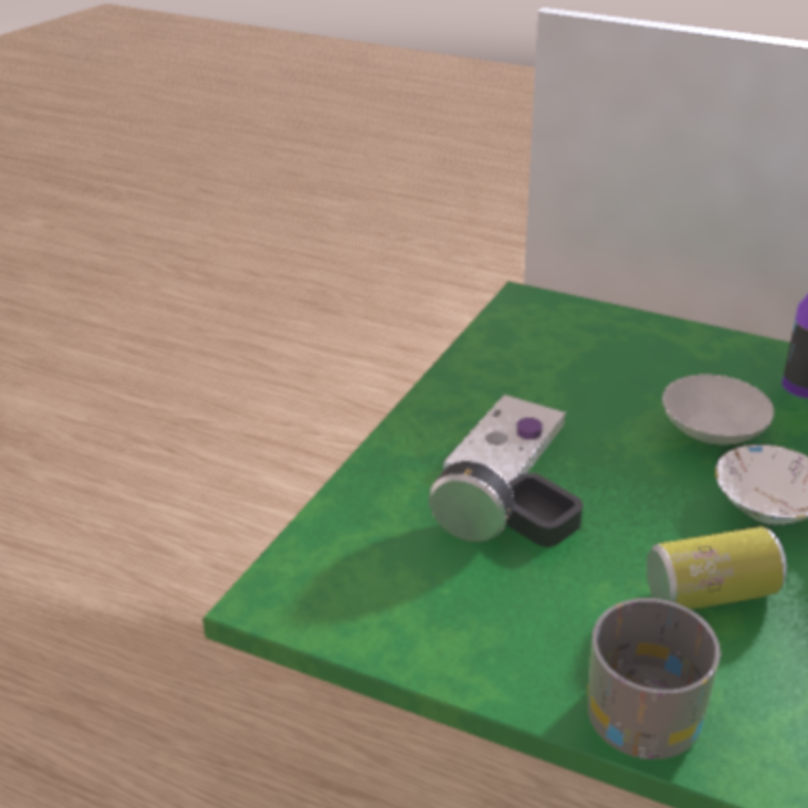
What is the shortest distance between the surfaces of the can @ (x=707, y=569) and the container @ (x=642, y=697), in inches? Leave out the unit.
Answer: 2
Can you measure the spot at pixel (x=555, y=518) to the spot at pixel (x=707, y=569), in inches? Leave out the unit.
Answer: 8
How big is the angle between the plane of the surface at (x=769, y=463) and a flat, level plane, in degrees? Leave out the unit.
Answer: 49
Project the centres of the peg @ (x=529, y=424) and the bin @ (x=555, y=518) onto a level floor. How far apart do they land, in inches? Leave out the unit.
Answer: 5
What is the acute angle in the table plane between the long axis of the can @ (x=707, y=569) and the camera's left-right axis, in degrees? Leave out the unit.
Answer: 11
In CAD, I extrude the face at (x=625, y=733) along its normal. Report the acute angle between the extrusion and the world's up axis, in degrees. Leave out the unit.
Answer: 88
